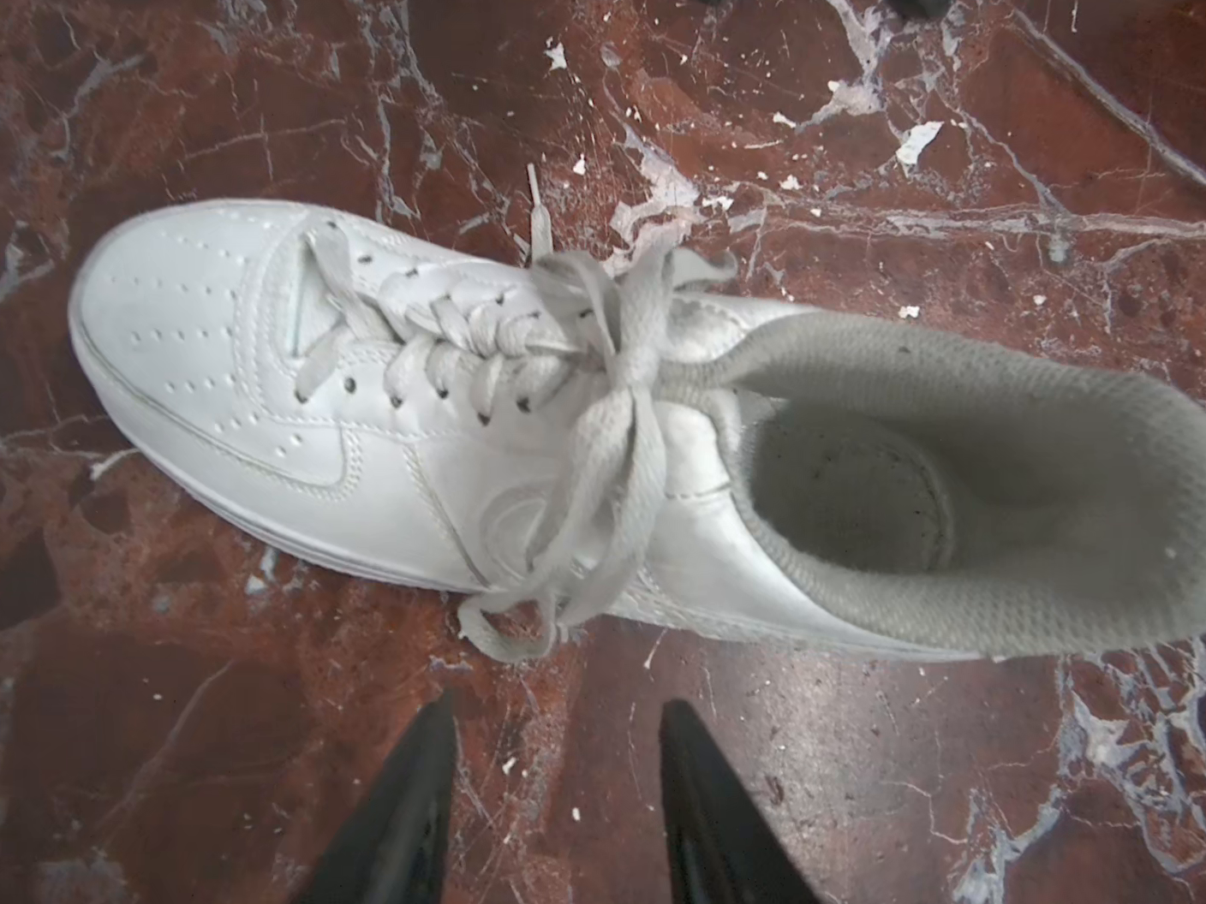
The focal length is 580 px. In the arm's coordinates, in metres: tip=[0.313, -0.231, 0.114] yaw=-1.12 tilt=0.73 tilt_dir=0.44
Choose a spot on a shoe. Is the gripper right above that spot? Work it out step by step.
Shoe: pixel (934, 547)
Spot straight below the gripper: (548, 655)
Error right in the picture ≈ 0.119 m
Error up in the picture ≈ 0.031 m
Picture right, in the arm's axes = (cos(yaw), sin(yaw)) = (cos(-1.12), sin(-1.12)) = (0.436, -0.900)
Picture up, in the arm's axes = (-sin(yaw), cos(yaw)) = (0.900, 0.436)
Move = error right · picture right + error up · picture up = 0.119 · (0.436, -0.900) + 0.031 · (0.900, 0.436) = (0.080, -0.094) m
Target = tip + move = (0.313, -0.231) + (0.080, -0.094) = (0.393, -0.325) m
Length of the move = √(0.080² + (-0.094)²) = 0.123 m
Lined up (within 0.02 m)? 0.123 ≥ 0.02, so no
